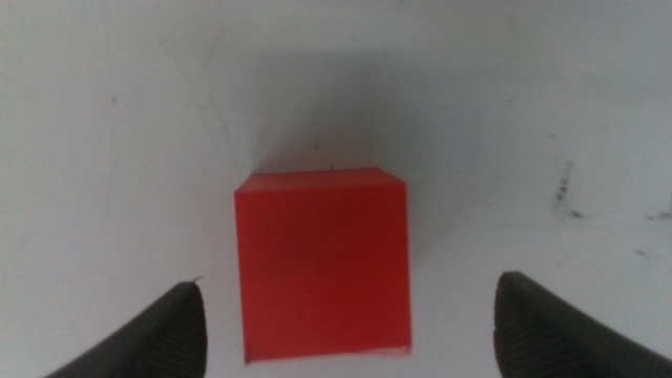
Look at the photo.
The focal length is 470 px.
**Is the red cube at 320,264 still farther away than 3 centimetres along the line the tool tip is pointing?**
no

